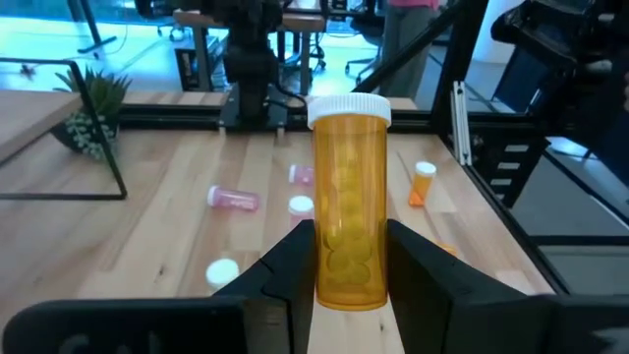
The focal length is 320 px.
From the camera's angle, does the pink bottle at (223, 198) head right if it's pushed away from the white cap at (355, 103)?
no
In a depth map coloured red for near and blue for far, would the pink bottle at (223, 198) be redder than the white cap at (355, 103)?
no
For the white cap at (355, 103) to have a smaller x coordinate than the pink bottle at (223, 198), which way must the x-axis increase across the image: left or right?
left
To drag a selection box from the center of the pink bottle at (223, 198) to the center of the white cap at (355, 103) in top-origin pixel coordinates, would the y displacement be negative or positive?
negative
